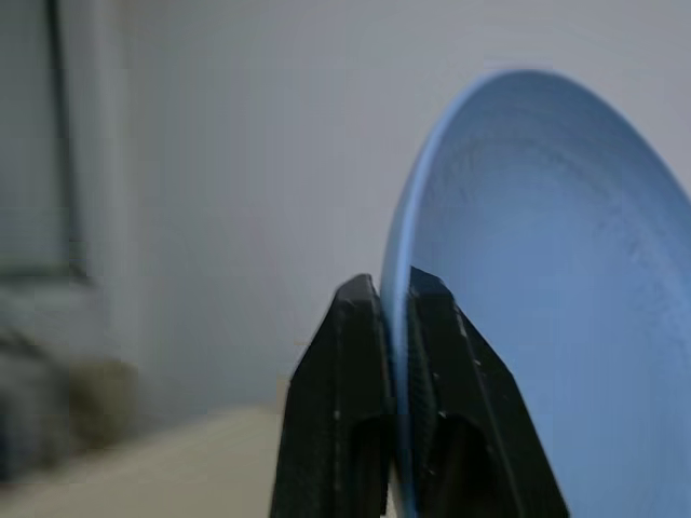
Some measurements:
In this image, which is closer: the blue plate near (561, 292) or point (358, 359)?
Point (358, 359).
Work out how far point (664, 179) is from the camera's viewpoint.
7.0in.
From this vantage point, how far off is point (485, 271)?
5.2in.
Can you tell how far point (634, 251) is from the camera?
7.0in.
